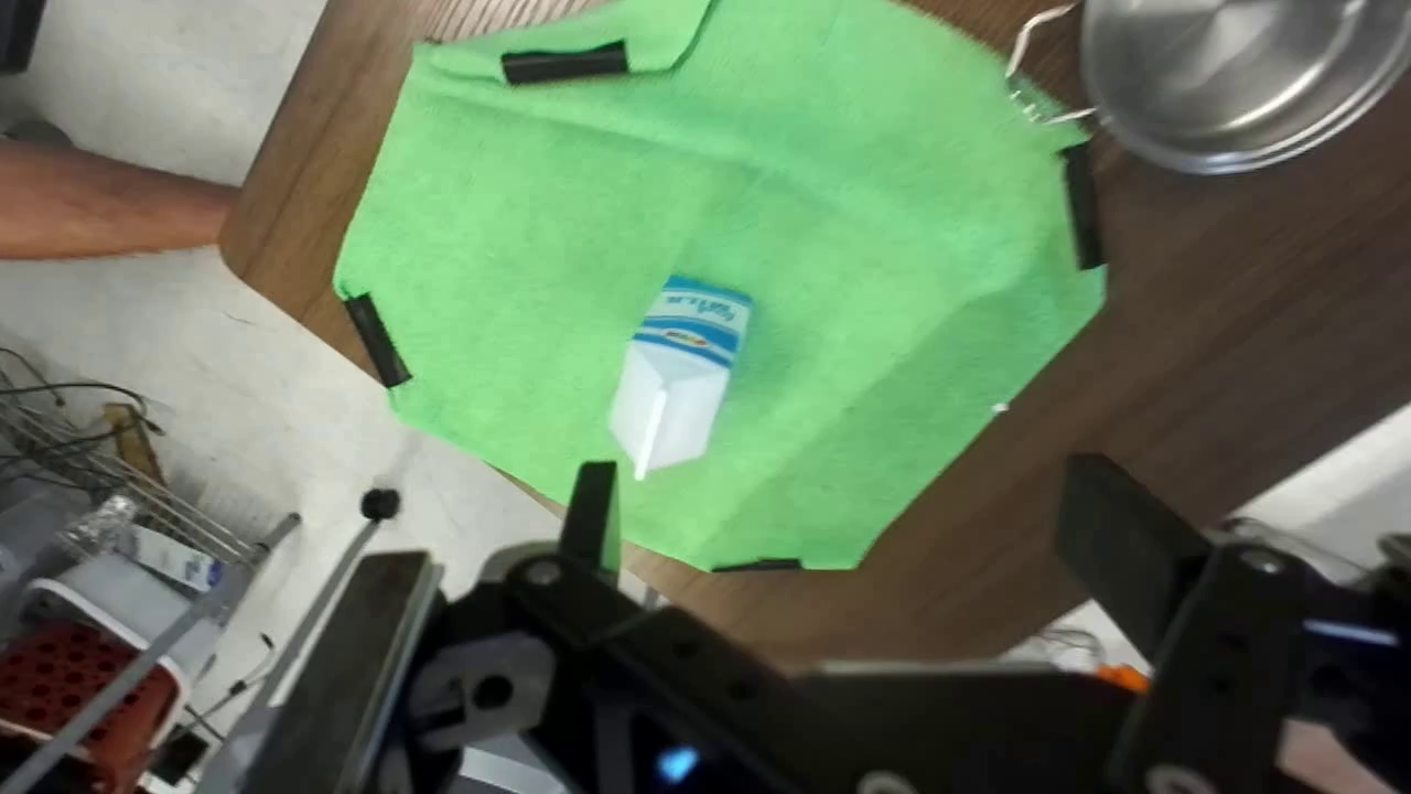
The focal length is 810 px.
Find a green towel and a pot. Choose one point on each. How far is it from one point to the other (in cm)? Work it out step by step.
Green towel: at (810, 167), depth ≈ 30.8 cm
Pot: at (1227, 81), depth ≈ 28.5 cm
Difference across the image ≈ 14.6 cm
Depth difference = 30.8 - 28.5 = 2.3 cm
Total distance = sqrt(difference across the image^2 + depth difference^2) = sqrt(14.6^2 + 2.3^2) = 14.8 cm
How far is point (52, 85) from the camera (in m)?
1.07
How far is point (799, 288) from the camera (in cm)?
34.7
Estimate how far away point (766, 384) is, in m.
0.37
